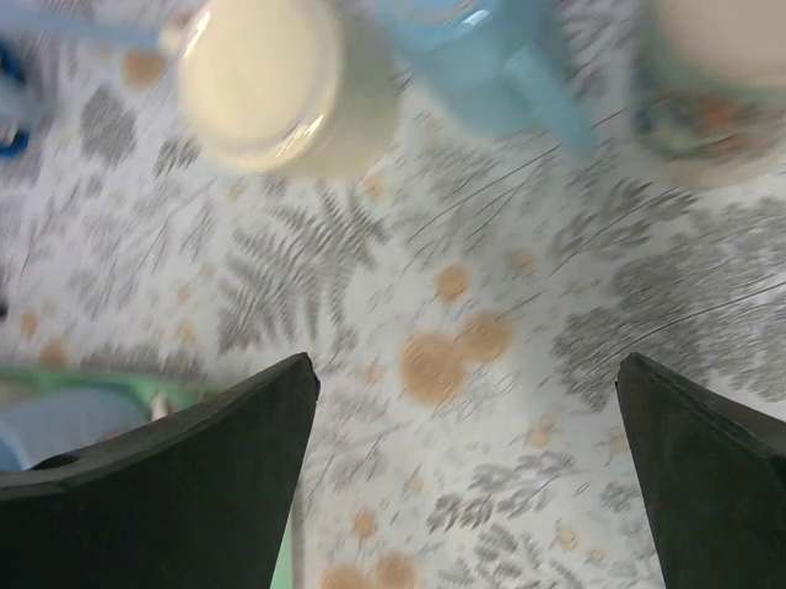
Q1. Which way would a fan aimed from the handle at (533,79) at the blue cup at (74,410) push the air, right or left as seen by the camera?
A1. Left

Q2. Suppose both were swapped for identical balls at the same spots. Which ball would appear larger, the handle or the blue cup?
A2. The handle

Q3. To touch the blue mug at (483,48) and then the blue cup, should the gripper travel to the right or left?
A3. Left

Q4. For which would a laser rangefinder at the camera measure a shorter light flight time: the handle or the blue cup?
A4. The handle

Q5. Suppose two grippers wait at opposite side edges of the image. Which one, left or right, has the shorter reach to the handle?
A5. Right

